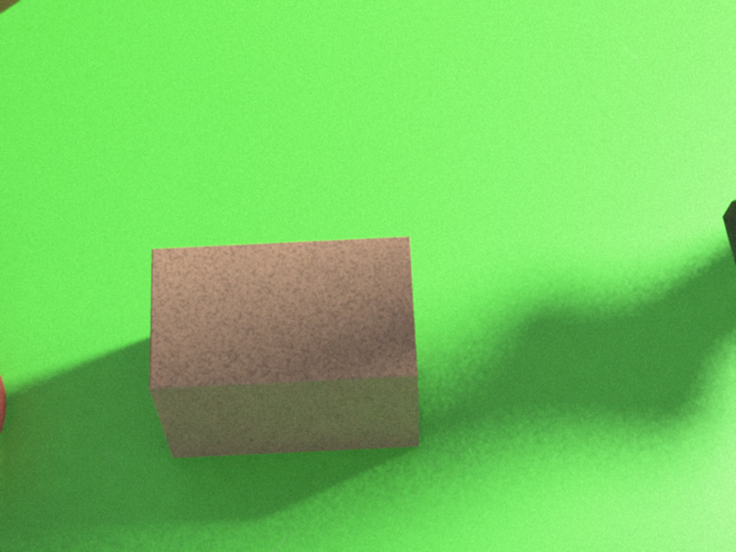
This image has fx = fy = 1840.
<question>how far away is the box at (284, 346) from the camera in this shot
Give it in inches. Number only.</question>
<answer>32.0</answer>
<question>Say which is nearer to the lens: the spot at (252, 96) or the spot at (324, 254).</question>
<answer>spot at (324, 254)</answer>
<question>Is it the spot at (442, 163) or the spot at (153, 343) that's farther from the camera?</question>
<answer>spot at (442, 163)</answer>
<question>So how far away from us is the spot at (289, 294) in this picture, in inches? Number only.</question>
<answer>32.4</answer>
